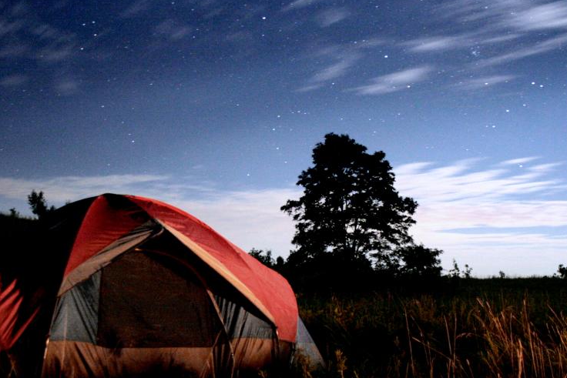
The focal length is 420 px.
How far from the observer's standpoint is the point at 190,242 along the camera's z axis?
465 cm

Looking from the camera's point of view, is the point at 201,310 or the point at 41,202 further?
the point at 41,202

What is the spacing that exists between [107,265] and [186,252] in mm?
887

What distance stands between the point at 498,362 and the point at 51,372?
4.89m

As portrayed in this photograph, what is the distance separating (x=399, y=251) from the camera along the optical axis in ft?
72.3

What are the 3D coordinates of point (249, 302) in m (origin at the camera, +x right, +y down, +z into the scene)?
(-0.39, 1.33, 4.70)

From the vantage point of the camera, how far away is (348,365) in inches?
214

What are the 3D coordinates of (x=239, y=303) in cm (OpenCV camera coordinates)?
(-53, 136, 479)

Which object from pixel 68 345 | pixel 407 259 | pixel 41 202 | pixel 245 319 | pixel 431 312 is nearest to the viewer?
pixel 68 345

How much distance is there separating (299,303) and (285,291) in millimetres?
4093

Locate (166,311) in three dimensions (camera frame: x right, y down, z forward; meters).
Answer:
(-1.38, 1.44, 4.71)

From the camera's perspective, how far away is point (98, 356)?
14.1 ft

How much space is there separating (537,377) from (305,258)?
17683 mm

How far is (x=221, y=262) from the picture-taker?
494cm

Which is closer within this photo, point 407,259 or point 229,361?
point 229,361

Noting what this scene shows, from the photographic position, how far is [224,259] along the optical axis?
5.07 metres

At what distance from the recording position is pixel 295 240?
2272cm

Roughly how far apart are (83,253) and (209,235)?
1555 millimetres

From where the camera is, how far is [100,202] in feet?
15.6

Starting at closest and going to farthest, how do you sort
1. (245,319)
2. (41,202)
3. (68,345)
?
(68,345) → (245,319) → (41,202)

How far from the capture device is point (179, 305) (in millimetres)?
4769

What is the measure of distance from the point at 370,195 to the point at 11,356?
20.9m
